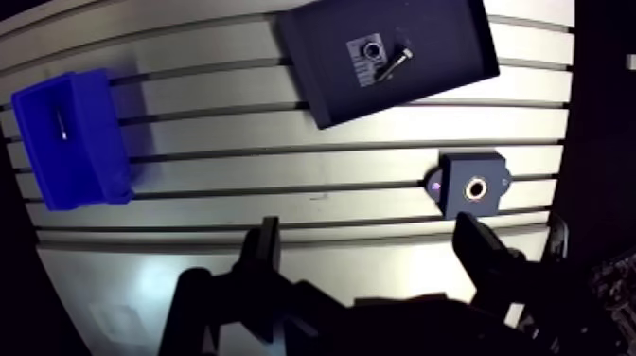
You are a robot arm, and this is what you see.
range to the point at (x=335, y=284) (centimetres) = 47.6
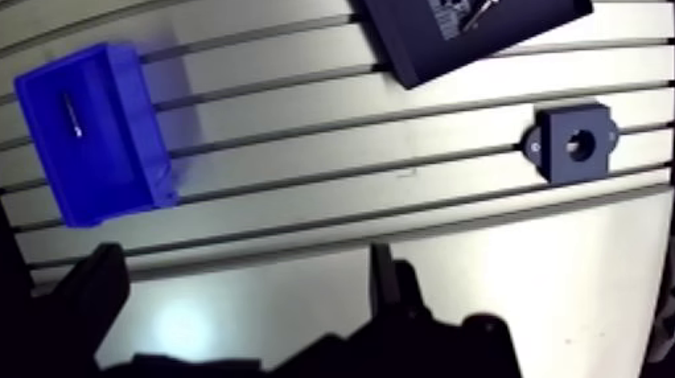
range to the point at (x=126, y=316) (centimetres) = 53.9
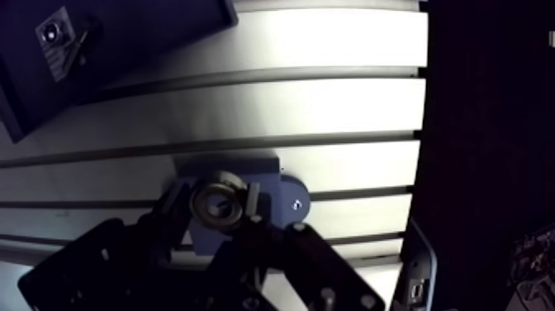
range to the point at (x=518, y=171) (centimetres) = 128.3
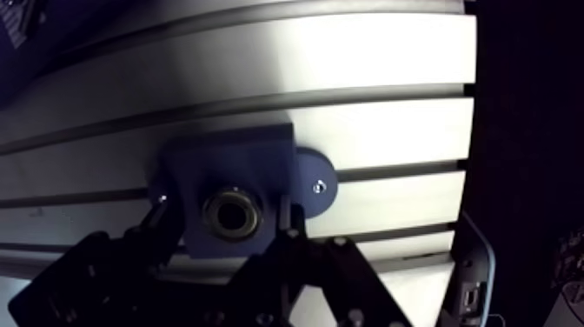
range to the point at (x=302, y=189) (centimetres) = 19.3
